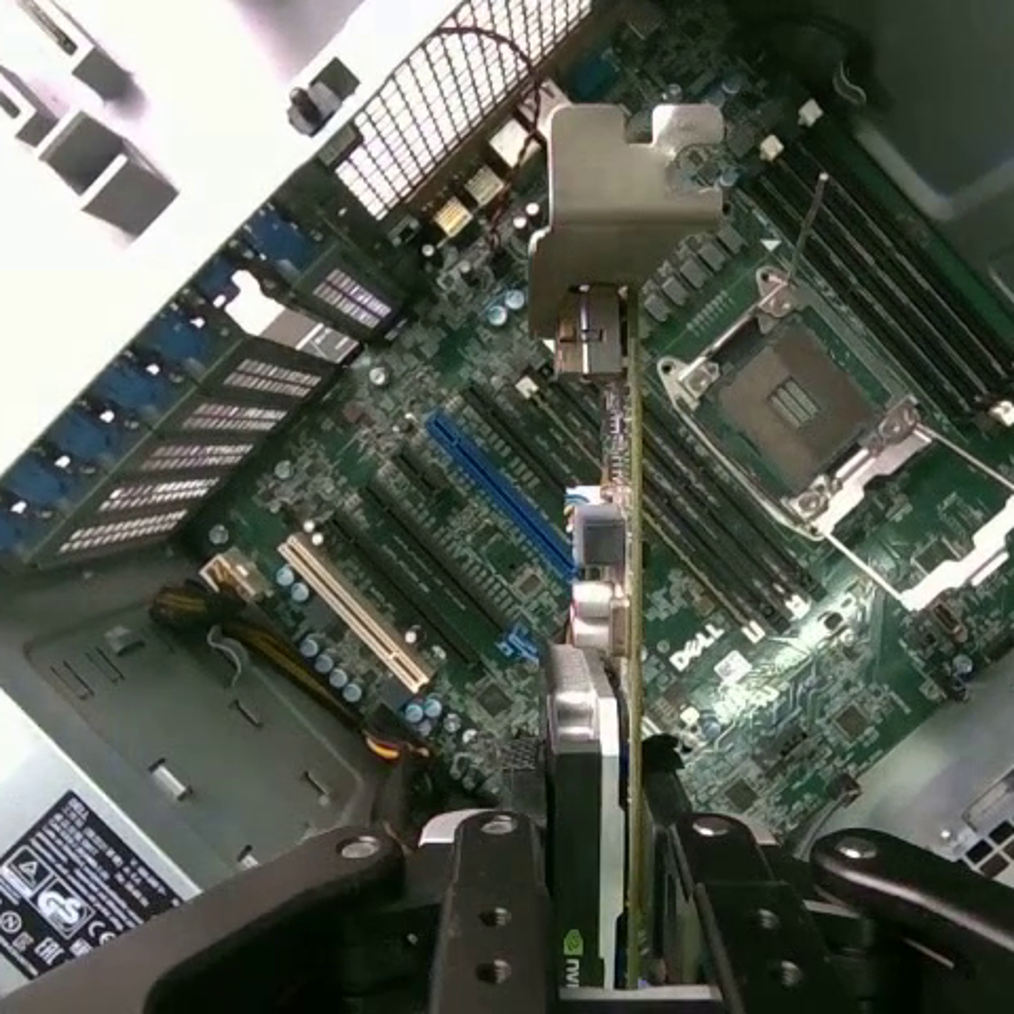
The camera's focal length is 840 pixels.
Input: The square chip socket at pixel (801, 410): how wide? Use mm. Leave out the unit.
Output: 48
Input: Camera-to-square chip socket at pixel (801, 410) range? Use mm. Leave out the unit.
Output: 352
